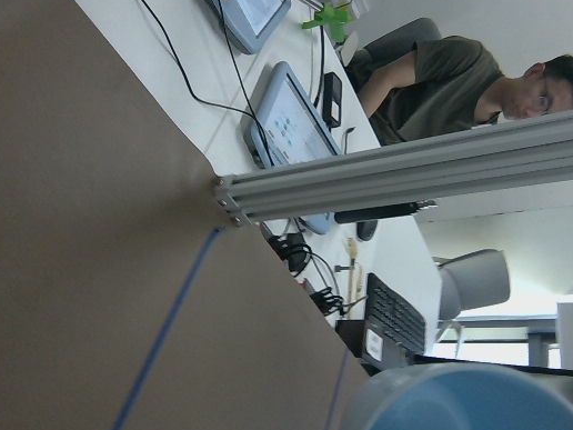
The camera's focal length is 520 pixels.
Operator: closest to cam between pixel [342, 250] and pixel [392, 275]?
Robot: Pixel [342, 250].
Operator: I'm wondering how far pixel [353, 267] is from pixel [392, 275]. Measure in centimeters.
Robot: 27.3 cm.
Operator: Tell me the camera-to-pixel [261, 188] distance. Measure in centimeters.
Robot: 58.8 cm.
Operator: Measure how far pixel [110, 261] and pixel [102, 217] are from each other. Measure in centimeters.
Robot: 4.2 cm.
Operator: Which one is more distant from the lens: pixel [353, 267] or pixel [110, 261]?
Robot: Pixel [353, 267].
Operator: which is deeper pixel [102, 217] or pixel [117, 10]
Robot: Pixel [117, 10].
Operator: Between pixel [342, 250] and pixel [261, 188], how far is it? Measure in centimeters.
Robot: 60.0 cm.
